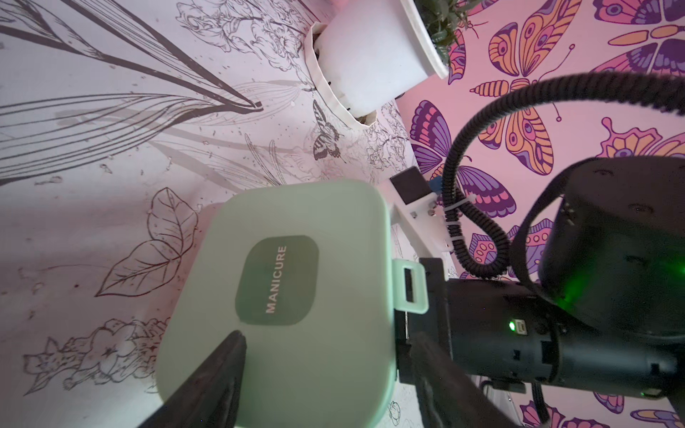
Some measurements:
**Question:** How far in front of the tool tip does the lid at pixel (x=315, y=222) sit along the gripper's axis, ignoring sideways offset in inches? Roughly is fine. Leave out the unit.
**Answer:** 2

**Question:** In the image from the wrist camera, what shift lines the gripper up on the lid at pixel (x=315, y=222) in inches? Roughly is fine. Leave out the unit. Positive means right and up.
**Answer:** [0, 1]

